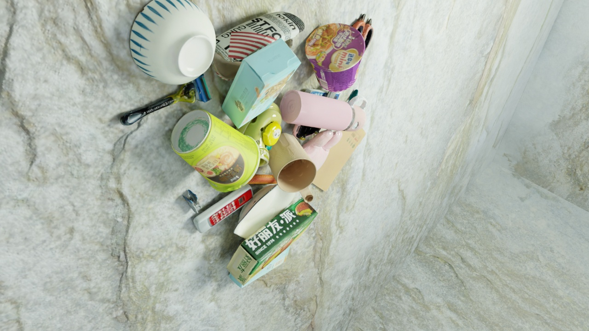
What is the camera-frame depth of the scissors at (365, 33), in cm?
90.8
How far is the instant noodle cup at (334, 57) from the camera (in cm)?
82.9
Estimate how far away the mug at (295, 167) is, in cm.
88.1
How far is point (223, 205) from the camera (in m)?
0.853
